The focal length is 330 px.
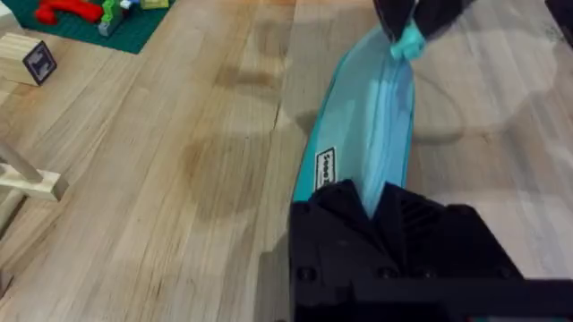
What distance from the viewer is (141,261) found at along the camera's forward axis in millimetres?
220

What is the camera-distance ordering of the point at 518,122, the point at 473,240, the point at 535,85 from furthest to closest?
the point at 535,85 > the point at 518,122 > the point at 473,240

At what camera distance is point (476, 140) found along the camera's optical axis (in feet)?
1.060

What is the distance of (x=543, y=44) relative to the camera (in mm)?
439

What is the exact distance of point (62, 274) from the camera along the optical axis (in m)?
0.209

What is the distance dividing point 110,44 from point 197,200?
7.80 inches

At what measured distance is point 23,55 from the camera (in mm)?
267

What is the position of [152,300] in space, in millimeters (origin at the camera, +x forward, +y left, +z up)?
(208, 84, -87)

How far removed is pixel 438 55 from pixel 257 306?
0.353 meters

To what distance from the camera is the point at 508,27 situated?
452 millimetres

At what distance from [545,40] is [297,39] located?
0.349m

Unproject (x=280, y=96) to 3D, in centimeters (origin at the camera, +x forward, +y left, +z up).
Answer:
(32.1, 0.3, 6.7)

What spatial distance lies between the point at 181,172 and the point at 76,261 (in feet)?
0.301

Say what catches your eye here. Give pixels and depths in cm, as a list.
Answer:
- fabric (363,152): 19.9 cm

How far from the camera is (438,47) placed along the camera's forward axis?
1.314 feet

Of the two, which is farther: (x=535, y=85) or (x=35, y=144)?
(x=535, y=85)

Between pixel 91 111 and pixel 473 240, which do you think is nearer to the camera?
pixel 473 240

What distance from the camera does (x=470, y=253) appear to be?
0.123 meters
